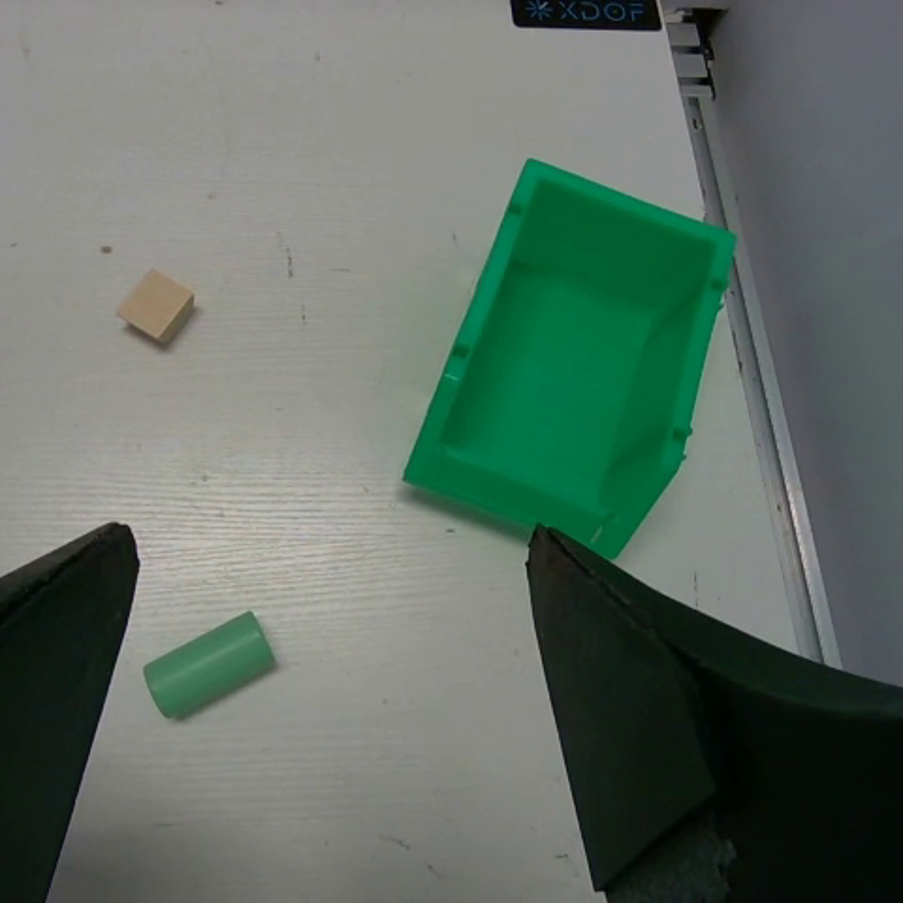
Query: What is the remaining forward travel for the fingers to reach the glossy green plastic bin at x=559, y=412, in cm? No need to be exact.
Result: That'd be 22 cm.
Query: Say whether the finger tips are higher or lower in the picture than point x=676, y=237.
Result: The finger tips are lower in the picture.
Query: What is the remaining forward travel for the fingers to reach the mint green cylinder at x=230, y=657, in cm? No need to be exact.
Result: That'd be 7 cm.
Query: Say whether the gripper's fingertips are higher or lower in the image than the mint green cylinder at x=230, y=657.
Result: The gripper's fingertips are higher in the image.
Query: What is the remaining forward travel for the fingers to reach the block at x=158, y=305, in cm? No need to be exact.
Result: That'd be 25 cm.
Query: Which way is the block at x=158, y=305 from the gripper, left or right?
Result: Easy: left.
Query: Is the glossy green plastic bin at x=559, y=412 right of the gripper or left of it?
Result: Right, no doubt.
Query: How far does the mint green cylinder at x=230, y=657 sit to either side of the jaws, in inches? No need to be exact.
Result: Around 2 in left.
